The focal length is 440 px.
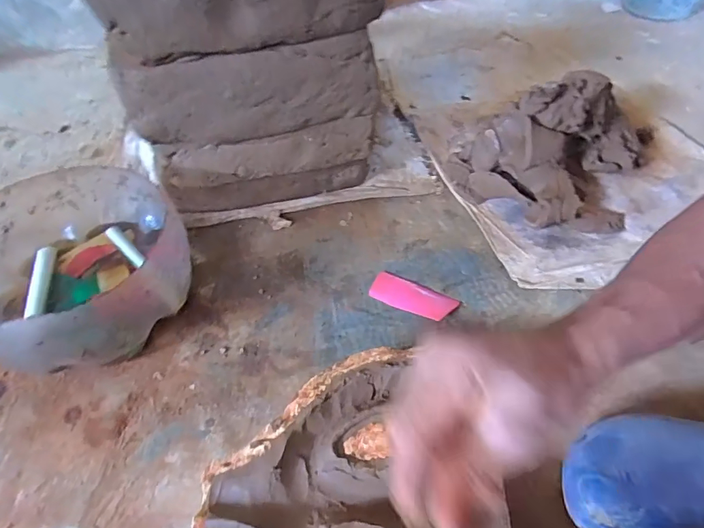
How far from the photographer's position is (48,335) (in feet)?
1.34

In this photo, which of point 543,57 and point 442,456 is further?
point 543,57

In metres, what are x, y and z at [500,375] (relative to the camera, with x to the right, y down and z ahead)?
(0.077, 0.058, 0.231)

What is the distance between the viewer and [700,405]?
1.543 ft

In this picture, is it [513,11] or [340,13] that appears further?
[513,11]

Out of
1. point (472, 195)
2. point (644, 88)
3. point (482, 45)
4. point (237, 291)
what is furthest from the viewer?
point (482, 45)

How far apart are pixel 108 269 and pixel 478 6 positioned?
3.784 ft

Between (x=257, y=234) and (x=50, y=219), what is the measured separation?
27.4cm

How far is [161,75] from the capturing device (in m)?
0.47

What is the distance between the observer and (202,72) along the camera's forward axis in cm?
48.2

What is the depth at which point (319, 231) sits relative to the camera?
0.64 meters

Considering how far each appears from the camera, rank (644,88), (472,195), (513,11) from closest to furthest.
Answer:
(472,195) < (644,88) < (513,11)

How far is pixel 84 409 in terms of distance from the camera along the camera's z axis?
0.47 metres

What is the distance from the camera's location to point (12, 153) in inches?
30.47

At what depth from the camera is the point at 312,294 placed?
574mm

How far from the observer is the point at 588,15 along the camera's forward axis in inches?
43.48

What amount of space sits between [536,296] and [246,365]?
0.37 meters

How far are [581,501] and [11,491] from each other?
1.717ft

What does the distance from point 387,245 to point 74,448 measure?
437 millimetres

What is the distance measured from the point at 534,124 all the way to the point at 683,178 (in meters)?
0.26

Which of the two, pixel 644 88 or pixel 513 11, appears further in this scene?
pixel 513 11

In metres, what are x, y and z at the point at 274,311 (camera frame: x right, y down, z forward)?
(-0.099, 0.060, 0.558)

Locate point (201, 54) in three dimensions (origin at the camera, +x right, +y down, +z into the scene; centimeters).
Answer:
(-15.9, -22.3, 46.8)
